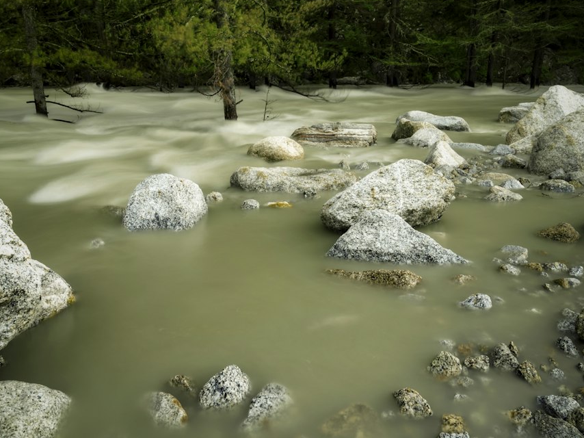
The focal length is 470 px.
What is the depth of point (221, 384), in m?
2.678
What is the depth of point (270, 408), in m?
2.600
